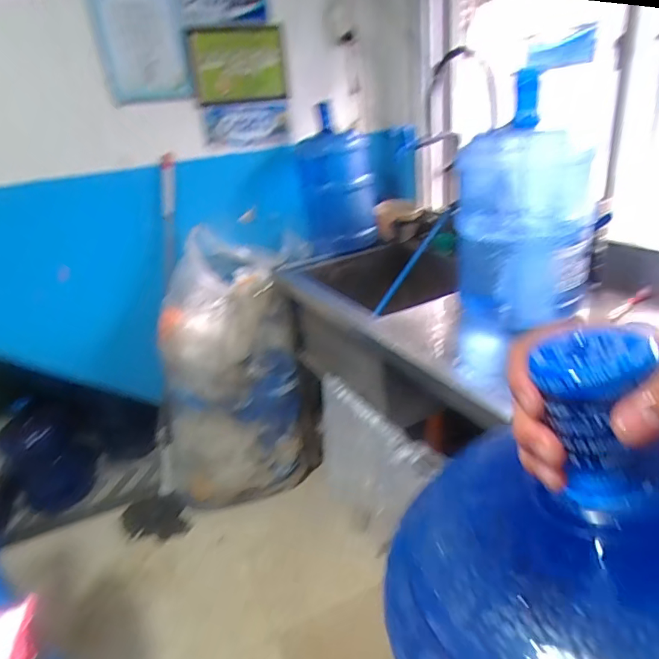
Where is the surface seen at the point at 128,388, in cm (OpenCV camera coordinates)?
(-74.8, 22.1, 174.8)

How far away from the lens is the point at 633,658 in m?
0.176

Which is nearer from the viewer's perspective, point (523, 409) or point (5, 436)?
point (523, 409)

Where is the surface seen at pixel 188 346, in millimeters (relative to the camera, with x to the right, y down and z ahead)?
(-464, 56, 1544)

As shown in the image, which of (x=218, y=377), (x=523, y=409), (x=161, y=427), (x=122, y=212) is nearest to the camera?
(x=523, y=409)

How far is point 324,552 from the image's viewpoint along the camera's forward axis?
5.029 feet

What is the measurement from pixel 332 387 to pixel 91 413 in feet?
3.654

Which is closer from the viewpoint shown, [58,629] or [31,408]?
[58,629]

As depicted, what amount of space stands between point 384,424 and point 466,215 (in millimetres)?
541

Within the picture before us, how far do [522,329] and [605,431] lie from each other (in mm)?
787

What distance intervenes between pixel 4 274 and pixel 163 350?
57.8 cm

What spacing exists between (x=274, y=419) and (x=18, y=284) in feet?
3.235

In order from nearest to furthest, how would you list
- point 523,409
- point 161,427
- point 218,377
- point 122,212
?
point 523,409 → point 122,212 → point 218,377 → point 161,427

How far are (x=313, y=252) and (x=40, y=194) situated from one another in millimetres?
896

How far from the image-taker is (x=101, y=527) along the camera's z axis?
1679 millimetres

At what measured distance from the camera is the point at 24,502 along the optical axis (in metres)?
1.731

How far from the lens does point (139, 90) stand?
1.479m

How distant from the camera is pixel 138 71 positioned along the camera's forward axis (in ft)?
4.666

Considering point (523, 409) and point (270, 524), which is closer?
point (523, 409)

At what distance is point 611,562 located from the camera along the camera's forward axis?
0.206 m

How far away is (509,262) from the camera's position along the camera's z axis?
0.927m

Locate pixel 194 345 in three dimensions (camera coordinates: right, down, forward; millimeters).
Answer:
(-438, 52, 1521)

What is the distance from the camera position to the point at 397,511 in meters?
1.081
